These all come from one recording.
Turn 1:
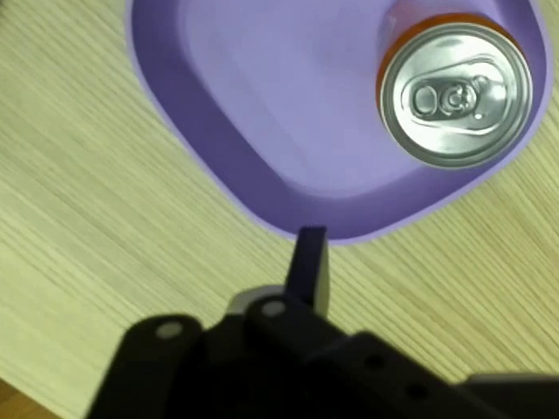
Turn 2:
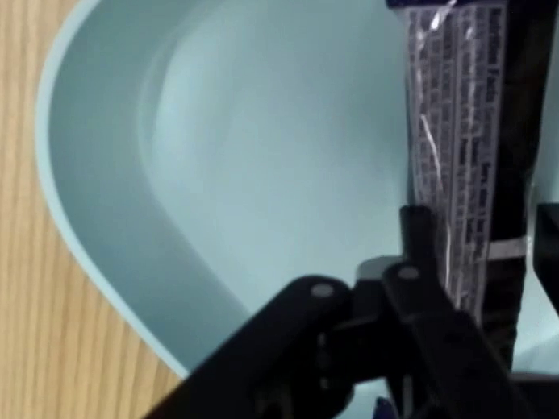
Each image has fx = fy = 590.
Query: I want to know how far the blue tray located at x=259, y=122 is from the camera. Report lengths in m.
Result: 0.185 m.
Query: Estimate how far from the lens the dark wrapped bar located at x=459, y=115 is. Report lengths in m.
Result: 0.147 m.
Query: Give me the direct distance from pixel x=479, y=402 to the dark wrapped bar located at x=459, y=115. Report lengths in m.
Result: 0.088 m.
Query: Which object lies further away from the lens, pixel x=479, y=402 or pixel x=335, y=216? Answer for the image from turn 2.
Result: Pixel x=335, y=216.
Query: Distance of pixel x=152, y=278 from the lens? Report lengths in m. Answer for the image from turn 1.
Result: 0.393 m.
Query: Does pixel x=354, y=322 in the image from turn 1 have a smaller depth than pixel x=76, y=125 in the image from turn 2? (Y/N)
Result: N.
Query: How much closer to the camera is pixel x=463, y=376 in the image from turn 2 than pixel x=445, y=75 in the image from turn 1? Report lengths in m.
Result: 0.115 m.
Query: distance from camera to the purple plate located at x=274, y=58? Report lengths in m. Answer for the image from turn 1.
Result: 0.312 m.
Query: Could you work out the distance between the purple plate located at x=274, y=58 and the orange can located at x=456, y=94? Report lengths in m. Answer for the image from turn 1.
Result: 0.135 m.
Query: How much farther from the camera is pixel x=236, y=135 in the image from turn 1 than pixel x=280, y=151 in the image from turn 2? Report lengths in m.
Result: 0.145 m.
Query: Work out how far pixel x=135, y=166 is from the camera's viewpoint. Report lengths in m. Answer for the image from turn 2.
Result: 0.193 m.
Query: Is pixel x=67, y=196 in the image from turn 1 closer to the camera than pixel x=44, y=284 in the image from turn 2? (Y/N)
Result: N.
